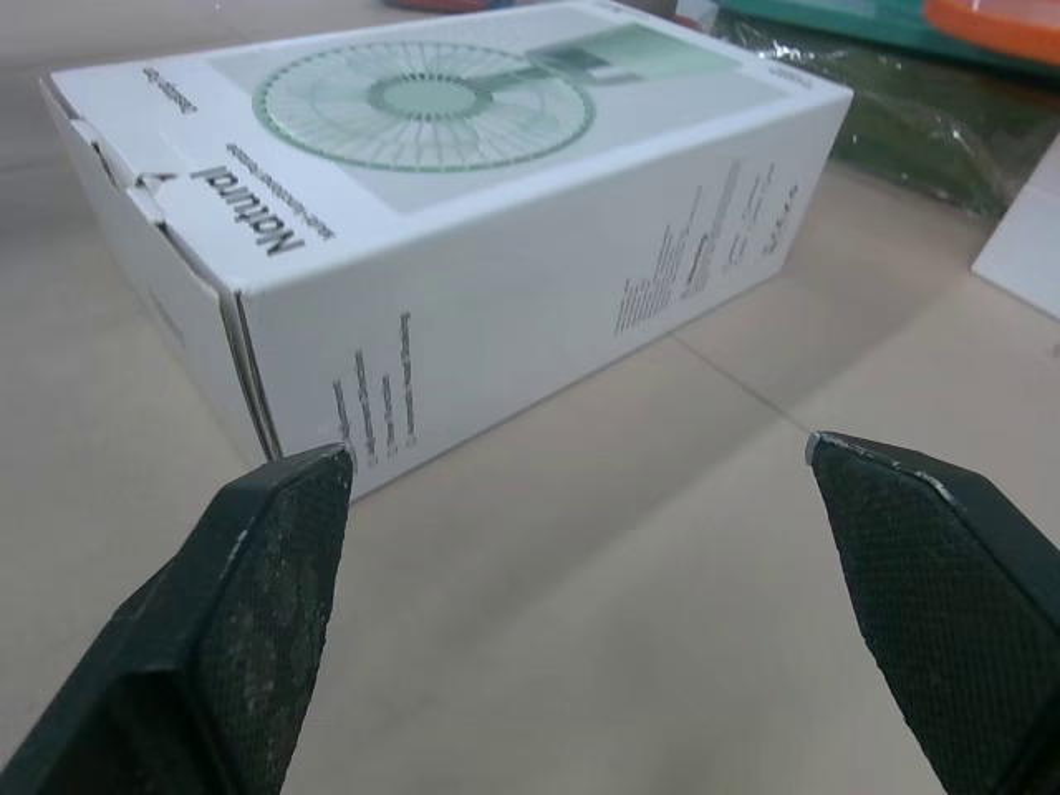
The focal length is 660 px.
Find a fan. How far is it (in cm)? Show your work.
Pixel: (391, 106)
Endpoints: (255, 106), (593, 106)
Apparent size = 593 − 255 = 338 px
True size ≈ 10.2 cm
Distance from the camera = focal length × true size ÷ apparent size = 660 × 10.2 ÷ 338 = 19.9 cm
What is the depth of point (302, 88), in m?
0.200
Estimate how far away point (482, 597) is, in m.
0.161
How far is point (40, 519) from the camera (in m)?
0.166
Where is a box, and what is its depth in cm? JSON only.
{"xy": [388, 232], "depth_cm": 14.5}
